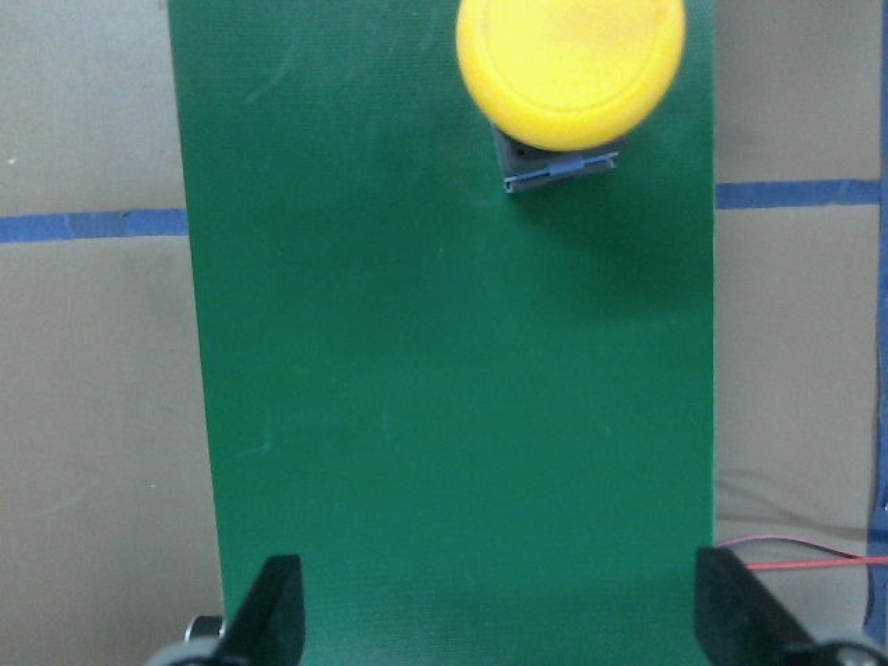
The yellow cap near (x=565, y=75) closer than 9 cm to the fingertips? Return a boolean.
False
